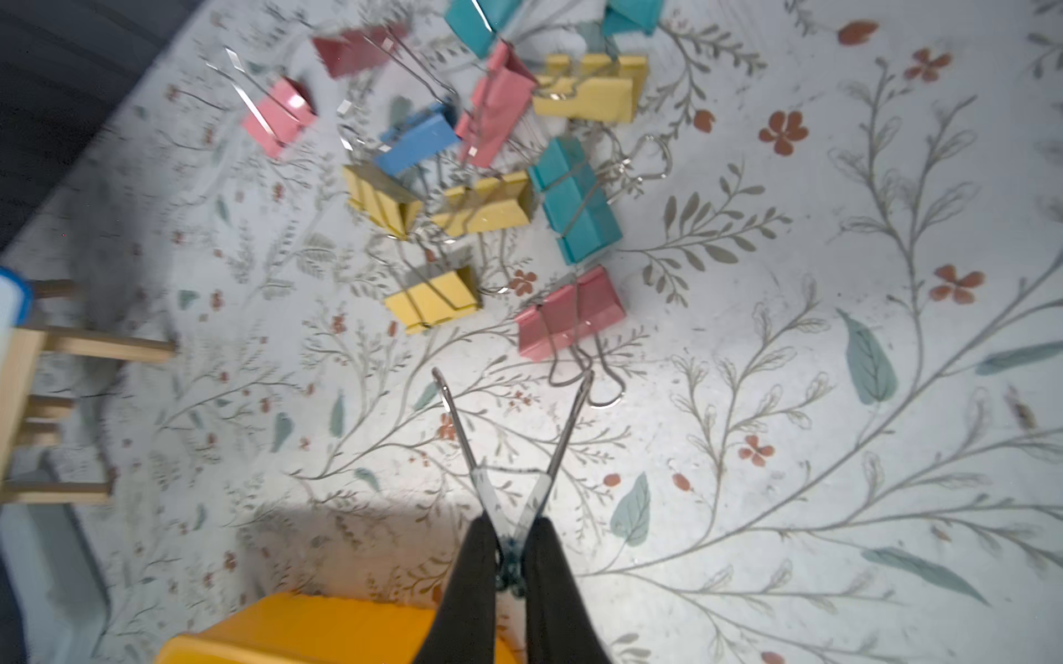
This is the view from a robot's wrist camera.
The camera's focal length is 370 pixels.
Estimate the distance between the camera and the yellow clip at x=599, y=91. (Unit: metres) Tell me briefly. -> About 0.170 m.
Let me know the length of the yellow clip at x=599, y=91. (Unit: metres) Tell me briefly. -> I'd put the yellow clip at x=599, y=91 at 0.048 m.
